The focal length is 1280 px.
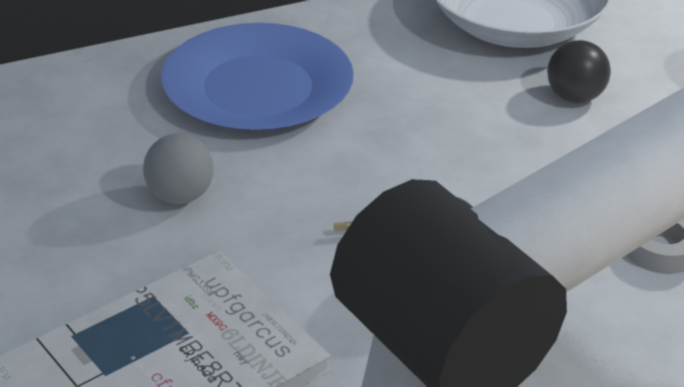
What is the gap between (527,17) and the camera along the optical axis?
127.6 centimetres

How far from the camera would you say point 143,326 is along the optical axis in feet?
2.991

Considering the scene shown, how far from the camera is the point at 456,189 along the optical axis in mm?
1066

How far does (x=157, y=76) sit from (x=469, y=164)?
12.09 inches

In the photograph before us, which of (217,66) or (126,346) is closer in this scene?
(126,346)

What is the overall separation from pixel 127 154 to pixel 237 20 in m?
0.235

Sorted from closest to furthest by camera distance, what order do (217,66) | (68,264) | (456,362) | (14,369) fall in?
1. (456,362)
2. (14,369)
3. (68,264)
4. (217,66)

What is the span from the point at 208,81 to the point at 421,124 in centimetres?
20.1

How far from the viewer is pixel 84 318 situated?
3.010ft

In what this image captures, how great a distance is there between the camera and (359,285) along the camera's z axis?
436 mm

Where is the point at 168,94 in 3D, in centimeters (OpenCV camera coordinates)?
(-15.3, -8.7, 113.4)

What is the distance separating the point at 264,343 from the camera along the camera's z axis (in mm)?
901

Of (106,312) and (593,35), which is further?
(593,35)

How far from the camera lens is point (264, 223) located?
1.026 m

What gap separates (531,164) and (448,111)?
100 millimetres

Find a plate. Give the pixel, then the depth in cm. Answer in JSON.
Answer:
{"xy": [257, 76], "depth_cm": 118.3}

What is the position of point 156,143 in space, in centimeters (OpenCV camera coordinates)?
(-14.8, -4.0, 102.1)

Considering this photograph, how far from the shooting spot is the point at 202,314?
0.923 m
